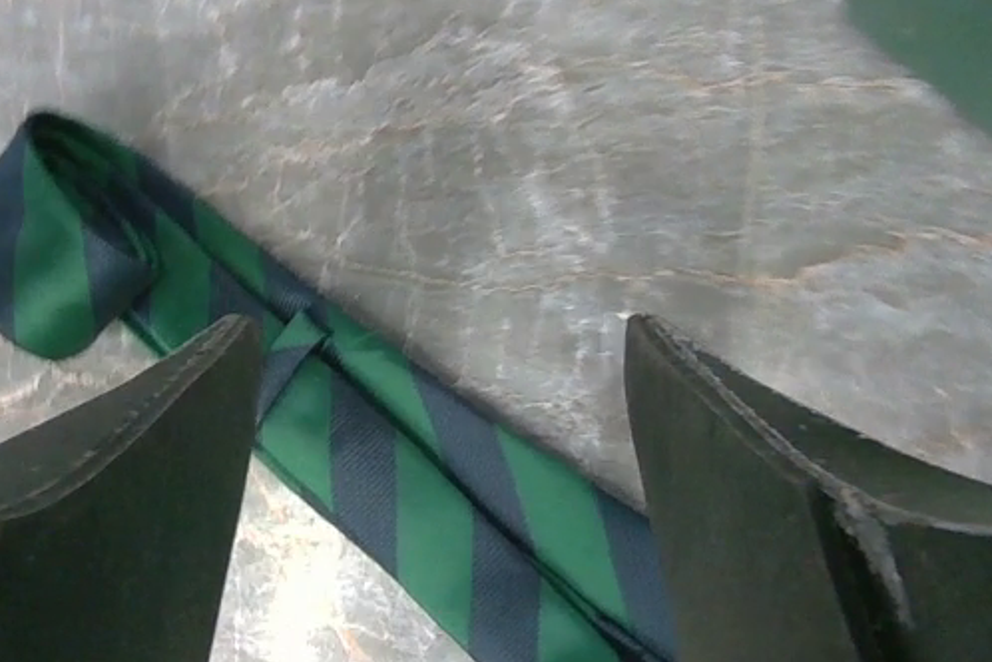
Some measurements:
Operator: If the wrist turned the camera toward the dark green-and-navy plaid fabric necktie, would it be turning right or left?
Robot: Left
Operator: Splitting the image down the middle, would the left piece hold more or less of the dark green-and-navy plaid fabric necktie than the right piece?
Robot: More
